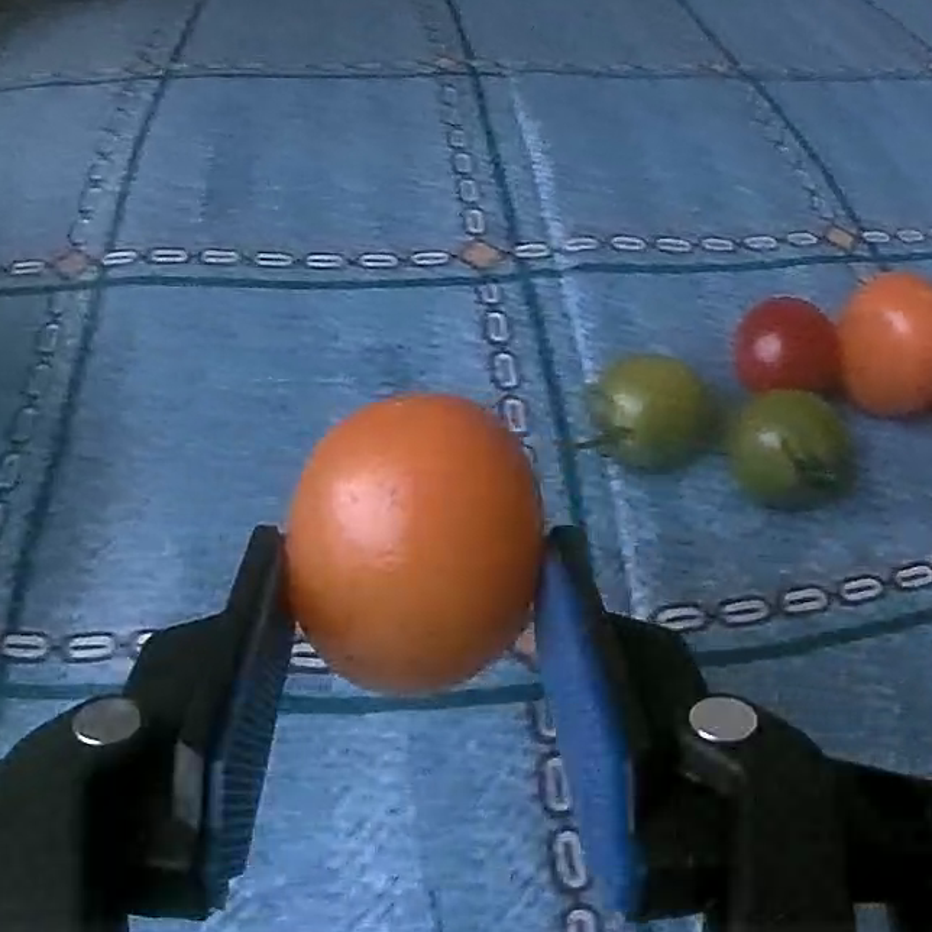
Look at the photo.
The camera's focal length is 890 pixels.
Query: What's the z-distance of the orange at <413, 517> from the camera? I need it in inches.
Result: ~4.2 inches
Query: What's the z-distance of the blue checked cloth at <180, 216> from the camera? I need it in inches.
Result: ~11.1 inches
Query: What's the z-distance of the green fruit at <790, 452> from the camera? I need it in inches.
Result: ~7.5 inches
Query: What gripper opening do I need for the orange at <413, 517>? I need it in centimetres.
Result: ~3.3 centimetres
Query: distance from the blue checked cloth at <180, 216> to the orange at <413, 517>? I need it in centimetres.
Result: ~20.1 centimetres
